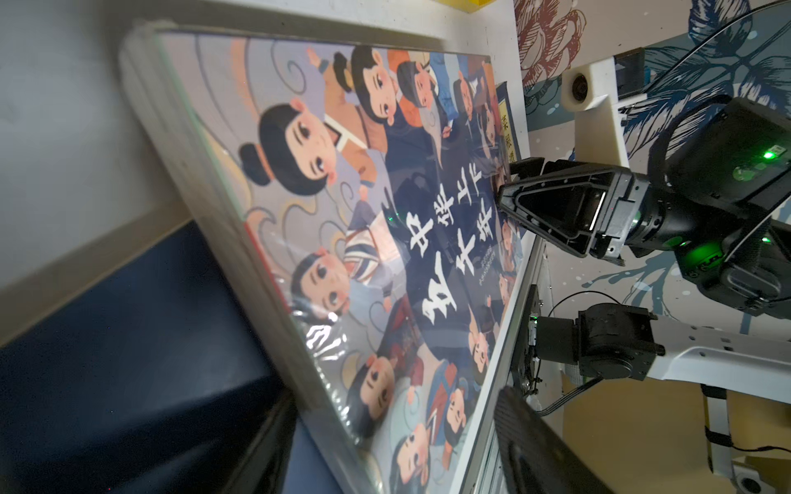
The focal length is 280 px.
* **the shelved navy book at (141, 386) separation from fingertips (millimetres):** 68
